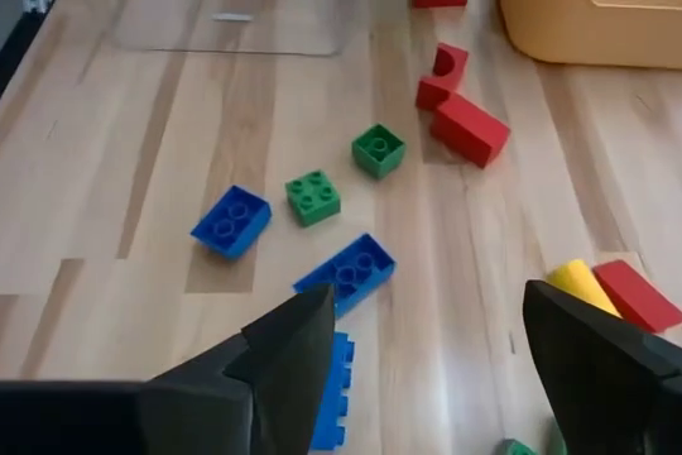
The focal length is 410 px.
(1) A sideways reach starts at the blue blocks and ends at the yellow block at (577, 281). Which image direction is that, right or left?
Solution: right
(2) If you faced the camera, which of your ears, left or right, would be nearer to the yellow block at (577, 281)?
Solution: left
